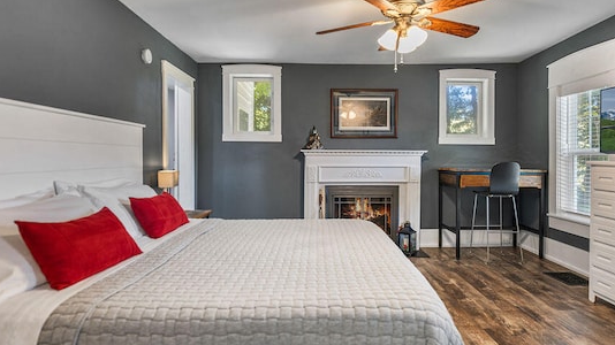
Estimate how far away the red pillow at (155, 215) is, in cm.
251.6
